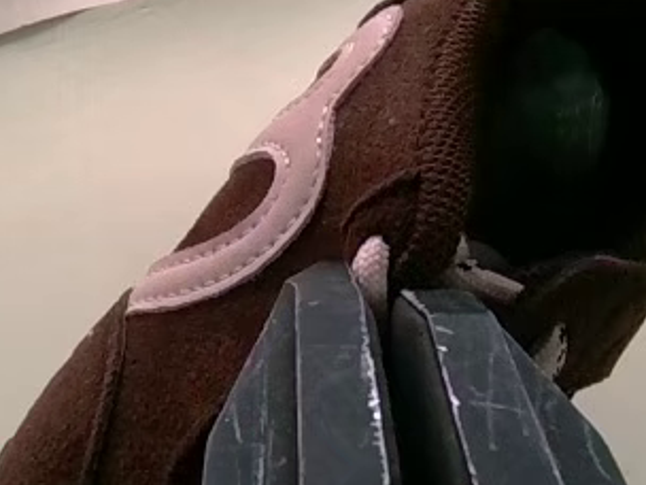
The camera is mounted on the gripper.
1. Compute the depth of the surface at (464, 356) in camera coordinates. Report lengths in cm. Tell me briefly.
Estimated at 7.5 cm.
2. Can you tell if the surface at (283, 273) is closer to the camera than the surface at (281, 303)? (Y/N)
N
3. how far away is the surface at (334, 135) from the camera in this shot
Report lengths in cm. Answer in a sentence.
The depth is 12.0 cm.
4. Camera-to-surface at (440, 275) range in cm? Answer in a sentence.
The depth is 10.1 cm.
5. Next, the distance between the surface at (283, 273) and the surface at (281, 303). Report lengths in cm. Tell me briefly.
Close to 2.3 cm.
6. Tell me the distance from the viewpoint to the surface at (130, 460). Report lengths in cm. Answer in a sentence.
The surface at (130, 460) sits about 10.9 cm away.
